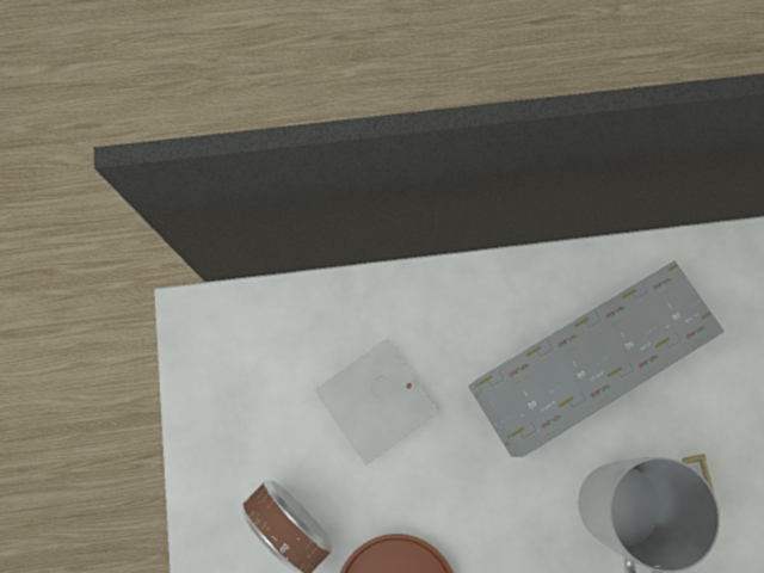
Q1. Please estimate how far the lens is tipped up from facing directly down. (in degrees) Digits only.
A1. 13

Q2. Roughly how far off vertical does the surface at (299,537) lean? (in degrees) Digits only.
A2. 71

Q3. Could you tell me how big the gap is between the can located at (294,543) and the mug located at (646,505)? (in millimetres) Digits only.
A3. 227

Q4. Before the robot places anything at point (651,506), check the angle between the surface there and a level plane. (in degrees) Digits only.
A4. 0

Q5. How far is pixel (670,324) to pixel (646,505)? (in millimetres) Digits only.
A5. 173

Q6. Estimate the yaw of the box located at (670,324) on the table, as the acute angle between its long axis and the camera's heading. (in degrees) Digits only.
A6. 57

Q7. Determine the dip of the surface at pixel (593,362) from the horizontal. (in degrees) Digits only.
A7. 0

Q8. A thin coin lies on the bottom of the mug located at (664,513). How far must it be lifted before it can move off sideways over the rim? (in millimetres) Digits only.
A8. 109

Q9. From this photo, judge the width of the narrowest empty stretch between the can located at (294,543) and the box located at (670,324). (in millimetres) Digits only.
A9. 182

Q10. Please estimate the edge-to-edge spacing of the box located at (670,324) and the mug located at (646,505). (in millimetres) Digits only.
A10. 46

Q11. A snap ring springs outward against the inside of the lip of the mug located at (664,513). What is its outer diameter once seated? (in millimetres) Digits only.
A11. 85

